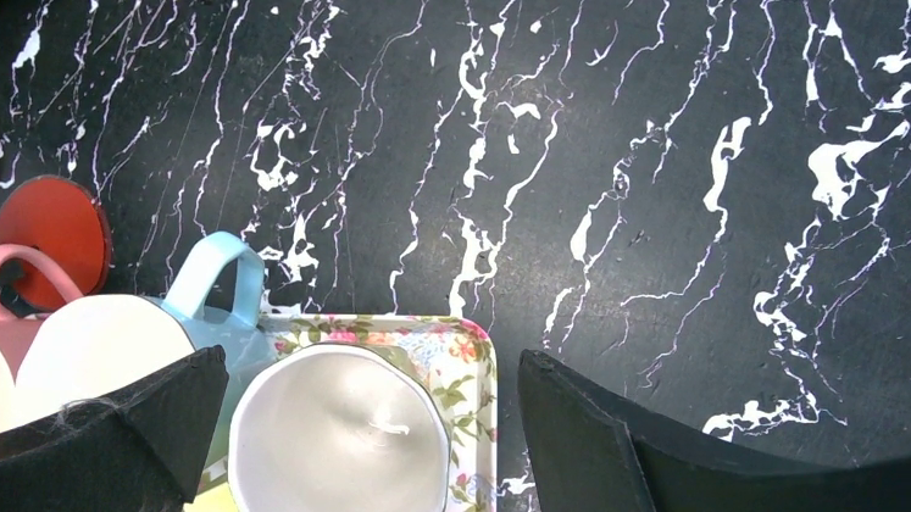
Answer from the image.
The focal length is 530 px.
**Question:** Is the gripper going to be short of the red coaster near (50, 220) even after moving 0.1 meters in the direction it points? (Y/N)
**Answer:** Y

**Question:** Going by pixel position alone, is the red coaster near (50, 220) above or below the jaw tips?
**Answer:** above

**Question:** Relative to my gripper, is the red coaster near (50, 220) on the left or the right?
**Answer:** left

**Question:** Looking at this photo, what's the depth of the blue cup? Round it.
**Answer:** 0.23 meters

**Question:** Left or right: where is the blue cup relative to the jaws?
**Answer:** left

